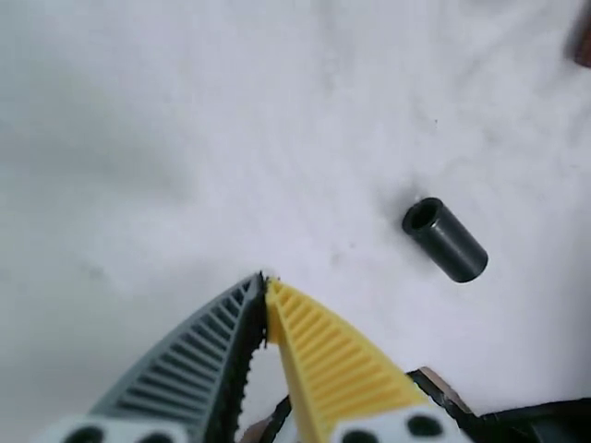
[request] Depth reading at pixel (138, 232)?
[reply] 16.6 centimeters.
[request] Where along the depth axis is the sleeve at pixel (444, 240), counting from the camera?
[reply] 15.6 centimeters.
[request] Find the distance between pixel (259, 417) and the camera.
[reply] 23.1 centimeters.
[request] Figure out whether pixel (218, 304) or pixel (436, 306) is nearer the camera.
[reply] Pixel (218, 304).
